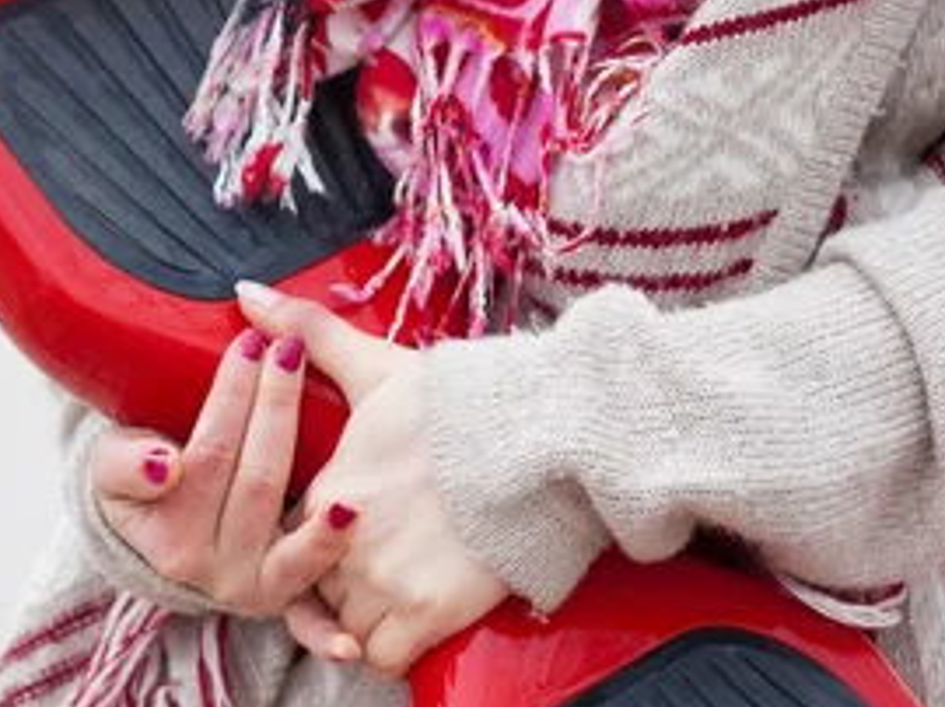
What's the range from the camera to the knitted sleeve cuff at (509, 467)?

0.991 m

